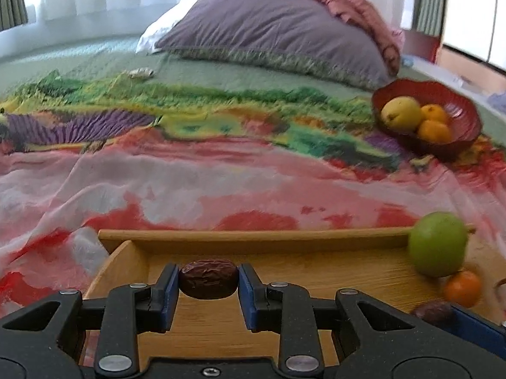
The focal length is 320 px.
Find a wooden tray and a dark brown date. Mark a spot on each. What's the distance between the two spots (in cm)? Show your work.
Wooden tray: at (369, 260), depth ≈ 24.3 cm
Dark brown date: at (213, 278), depth ≈ 13.8 cm
Offset across the image ≈ 13.6 cm
Depth offset = 24.3 - 13.8 = 10.5 cm
Straight-line distance = √(offset across the image² + depth offset²) = √(13.6² + 10.5²) = 17.2 cm
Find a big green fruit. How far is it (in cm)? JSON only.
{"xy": [438, 237], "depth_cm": 20.4}
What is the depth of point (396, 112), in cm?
44.2
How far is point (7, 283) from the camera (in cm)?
20.5
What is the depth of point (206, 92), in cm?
56.5
